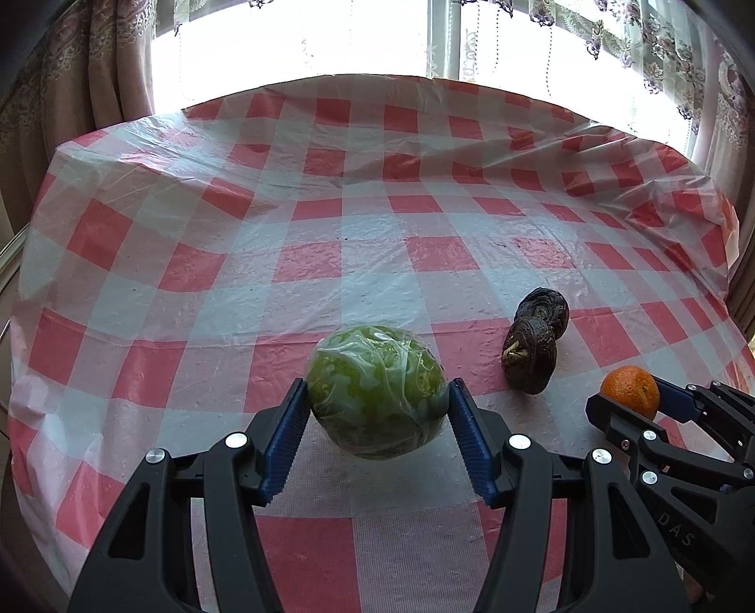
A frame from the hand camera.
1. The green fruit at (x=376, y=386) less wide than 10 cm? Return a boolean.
True
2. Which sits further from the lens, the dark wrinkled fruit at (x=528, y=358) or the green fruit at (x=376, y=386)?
the dark wrinkled fruit
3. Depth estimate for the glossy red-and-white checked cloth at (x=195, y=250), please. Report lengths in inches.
The depth is 9.5 in.
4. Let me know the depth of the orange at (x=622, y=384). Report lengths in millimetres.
Looks like 111 mm.
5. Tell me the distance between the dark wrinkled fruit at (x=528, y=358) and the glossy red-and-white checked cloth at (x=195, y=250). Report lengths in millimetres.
Roughly 290 mm in a straight line.
